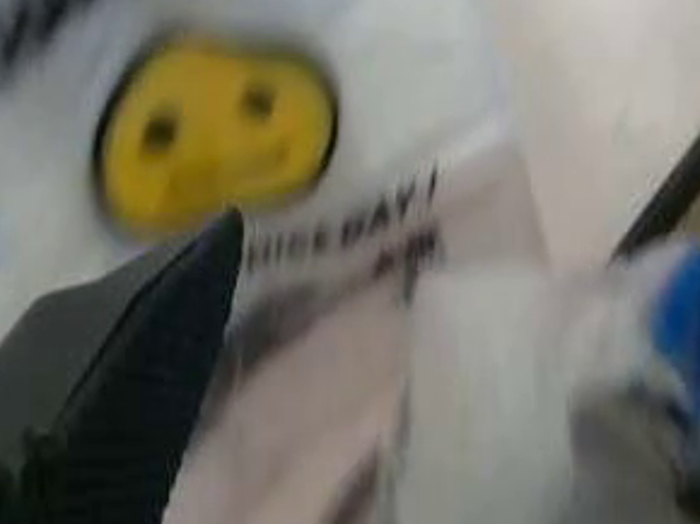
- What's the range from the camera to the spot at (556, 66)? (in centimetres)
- 59.0cm
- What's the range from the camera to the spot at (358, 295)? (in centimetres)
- 48.4cm
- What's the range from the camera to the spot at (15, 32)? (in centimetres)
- 34.4cm
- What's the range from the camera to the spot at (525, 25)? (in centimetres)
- 55.2cm
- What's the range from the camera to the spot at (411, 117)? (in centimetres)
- 41.6cm
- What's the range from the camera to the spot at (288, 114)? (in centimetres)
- 39.7cm
